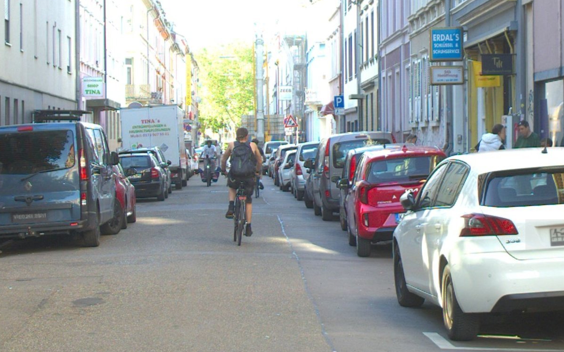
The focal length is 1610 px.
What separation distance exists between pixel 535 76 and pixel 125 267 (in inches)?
521

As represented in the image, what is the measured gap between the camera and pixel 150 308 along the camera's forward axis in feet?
48.0

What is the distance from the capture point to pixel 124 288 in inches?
658

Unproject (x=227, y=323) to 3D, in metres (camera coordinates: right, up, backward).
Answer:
(-0.45, -1.22, -13.40)

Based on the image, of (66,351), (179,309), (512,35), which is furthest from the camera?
(512,35)

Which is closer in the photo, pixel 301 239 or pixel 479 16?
pixel 301 239

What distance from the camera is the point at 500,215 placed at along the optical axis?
1229cm

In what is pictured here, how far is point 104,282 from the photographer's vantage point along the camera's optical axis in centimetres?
1740

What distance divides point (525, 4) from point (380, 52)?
37.7 meters

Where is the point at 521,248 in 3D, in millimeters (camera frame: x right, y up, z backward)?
(1804, -542, -12181)

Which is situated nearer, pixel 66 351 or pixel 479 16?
pixel 66 351

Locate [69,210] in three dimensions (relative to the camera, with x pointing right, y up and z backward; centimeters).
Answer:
(-317, -52, -2411)

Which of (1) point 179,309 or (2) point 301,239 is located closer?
(1) point 179,309

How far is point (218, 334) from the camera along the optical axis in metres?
12.7

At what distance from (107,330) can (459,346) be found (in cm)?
285

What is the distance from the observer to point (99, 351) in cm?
1174

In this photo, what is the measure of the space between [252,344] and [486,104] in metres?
25.3

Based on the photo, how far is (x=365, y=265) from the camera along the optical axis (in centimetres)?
2031

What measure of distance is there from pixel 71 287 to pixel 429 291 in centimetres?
419

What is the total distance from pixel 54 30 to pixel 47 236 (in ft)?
87.9

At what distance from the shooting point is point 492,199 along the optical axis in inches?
493

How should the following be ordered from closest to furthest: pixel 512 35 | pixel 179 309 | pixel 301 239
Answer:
pixel 179 309 < pixel 301 239 < pixel 512 35

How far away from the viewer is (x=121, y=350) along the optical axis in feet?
38.5
